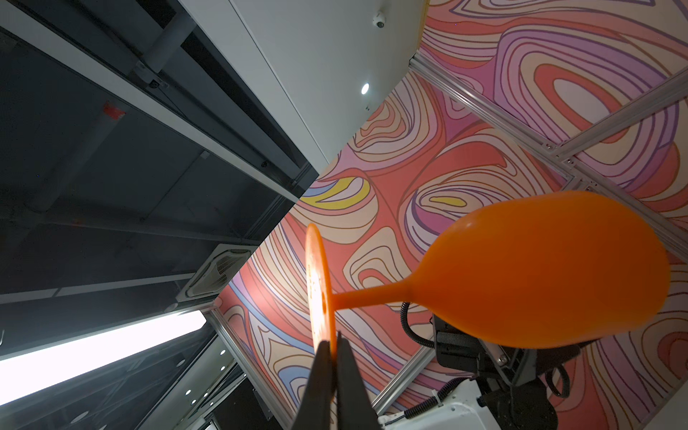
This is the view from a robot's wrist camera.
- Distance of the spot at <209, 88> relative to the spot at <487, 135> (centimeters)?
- Estimated: 216.7 centimeters.
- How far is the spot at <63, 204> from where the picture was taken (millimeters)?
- Close to 2045 millimeters.
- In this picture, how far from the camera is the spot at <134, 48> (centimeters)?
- It's 149.3 centimeters away.
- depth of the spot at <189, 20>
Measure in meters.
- Roughly 1.305 meters.
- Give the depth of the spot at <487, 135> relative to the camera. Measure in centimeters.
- Depth: 71.9 centimeters.
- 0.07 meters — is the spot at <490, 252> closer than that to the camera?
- Nope.
